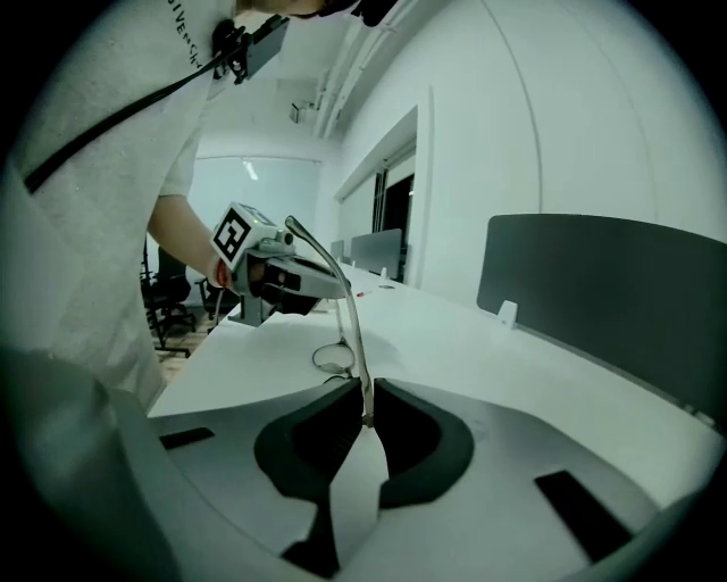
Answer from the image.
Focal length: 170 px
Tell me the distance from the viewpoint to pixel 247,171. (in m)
roughly 2.037 m

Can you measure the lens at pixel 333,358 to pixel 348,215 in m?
roughly 2.451 m

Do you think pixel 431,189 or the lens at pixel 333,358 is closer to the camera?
the lens at pixel 333,358

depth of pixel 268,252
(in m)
roughly 0.203 m

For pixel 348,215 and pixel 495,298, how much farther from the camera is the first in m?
roughly 1.983 m

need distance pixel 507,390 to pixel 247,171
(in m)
roughly 3.416 m

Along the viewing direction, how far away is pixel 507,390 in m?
roughly 0.152 m

